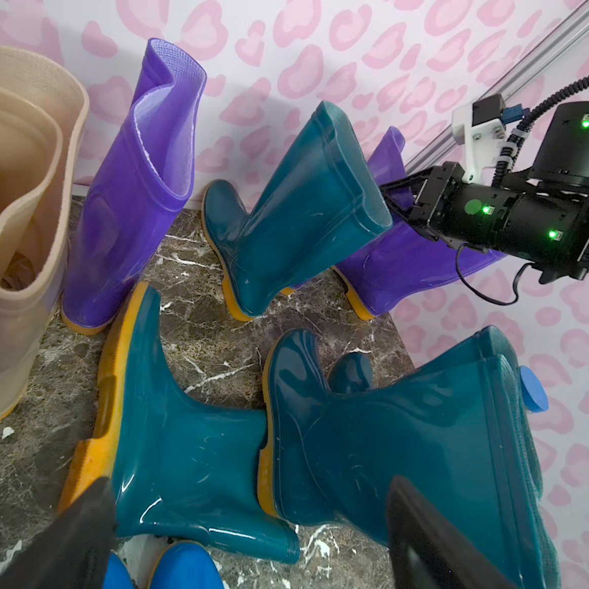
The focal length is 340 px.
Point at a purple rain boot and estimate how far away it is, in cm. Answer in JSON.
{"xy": [140, 190], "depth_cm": 21.0}
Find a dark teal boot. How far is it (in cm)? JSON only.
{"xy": [173, 448], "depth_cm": 36.9}
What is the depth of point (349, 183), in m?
0.348
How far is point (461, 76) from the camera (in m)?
0.594
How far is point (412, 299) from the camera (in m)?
0.820
